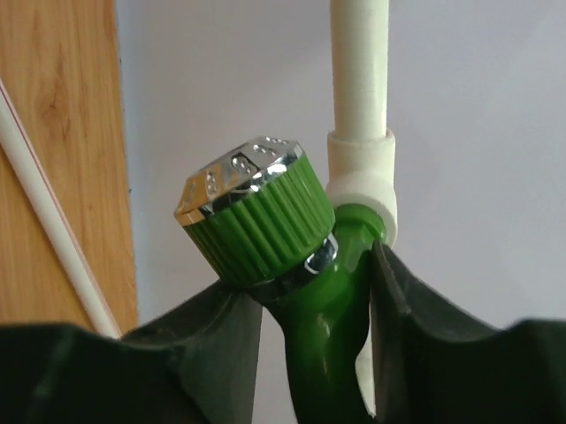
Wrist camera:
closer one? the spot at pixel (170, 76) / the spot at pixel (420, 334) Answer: The spot at pixel (420, 334).
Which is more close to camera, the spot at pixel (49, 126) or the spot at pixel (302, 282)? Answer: The spot at pixel (302, 282).
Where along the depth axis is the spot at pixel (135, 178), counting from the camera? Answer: Roughly 27.0 inches.
